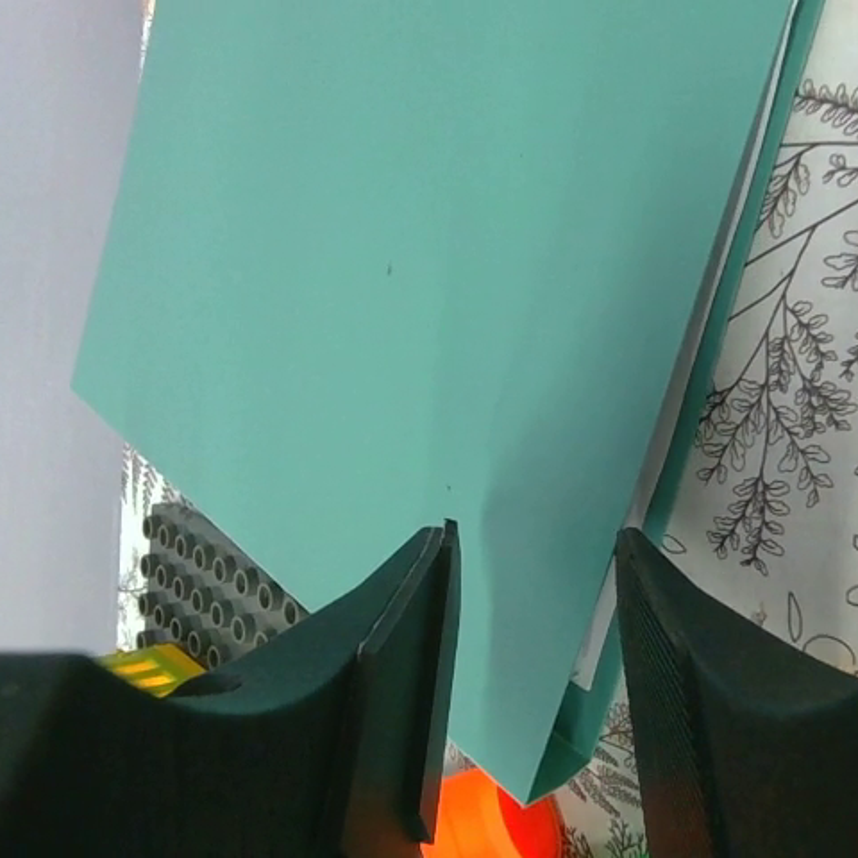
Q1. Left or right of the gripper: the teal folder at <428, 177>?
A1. left

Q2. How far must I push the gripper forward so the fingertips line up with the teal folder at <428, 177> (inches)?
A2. about 3.6 inches

